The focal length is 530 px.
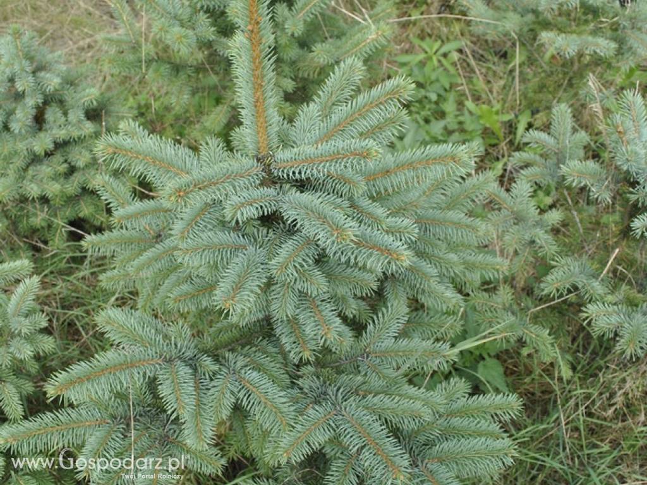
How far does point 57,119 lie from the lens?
8.71 ft

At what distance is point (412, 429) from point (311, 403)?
0.37 metres

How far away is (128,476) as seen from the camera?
165 cm

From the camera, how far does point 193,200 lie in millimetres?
1530

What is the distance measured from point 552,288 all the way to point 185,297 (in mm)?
1520

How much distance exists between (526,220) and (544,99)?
1093 millimetres

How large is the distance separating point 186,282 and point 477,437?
1.16 m

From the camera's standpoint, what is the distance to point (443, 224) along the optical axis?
1962mm

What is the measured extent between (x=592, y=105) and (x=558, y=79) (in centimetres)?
91

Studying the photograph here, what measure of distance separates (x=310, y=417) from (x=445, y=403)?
0.47m

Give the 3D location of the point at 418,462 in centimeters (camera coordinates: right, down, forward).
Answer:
(31, 73, 175)

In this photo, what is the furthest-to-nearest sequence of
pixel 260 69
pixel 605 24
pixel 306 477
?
1. pixel 605 24
2. pixel 306 477
3. pixel 260 69

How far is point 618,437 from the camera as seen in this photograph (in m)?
2.52

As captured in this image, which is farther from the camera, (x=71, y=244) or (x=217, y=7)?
(x=71, y=244)

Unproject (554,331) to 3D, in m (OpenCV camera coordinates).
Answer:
(1.10, 0.43, 2.53)

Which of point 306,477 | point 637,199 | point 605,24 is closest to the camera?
point 306,477

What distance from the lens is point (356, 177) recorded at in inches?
63.3

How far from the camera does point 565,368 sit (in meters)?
2.35

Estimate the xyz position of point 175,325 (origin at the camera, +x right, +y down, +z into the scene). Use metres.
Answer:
(-0.51, 0.29, 1.83)

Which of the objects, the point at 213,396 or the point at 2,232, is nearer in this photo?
the point at 213,396

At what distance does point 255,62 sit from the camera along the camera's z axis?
60.0 inches

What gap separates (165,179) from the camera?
1.74m

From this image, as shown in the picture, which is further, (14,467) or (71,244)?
(71,244)
